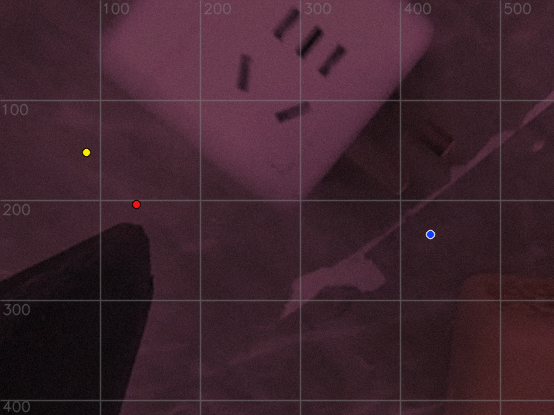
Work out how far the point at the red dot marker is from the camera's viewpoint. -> Looking through the camera, the point at the red dot marker is about 248 millimetres away.
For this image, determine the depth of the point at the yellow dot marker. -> The point at the yellow dot marker is at a depth of 247 millimetres.
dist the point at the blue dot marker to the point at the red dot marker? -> The direct distance between the point at the blue dot marker and the point at the red dot marker works out to 87 millimetres.
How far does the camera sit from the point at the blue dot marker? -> The distance between the lens and the point at the blue dot marker is 237 millimetres.
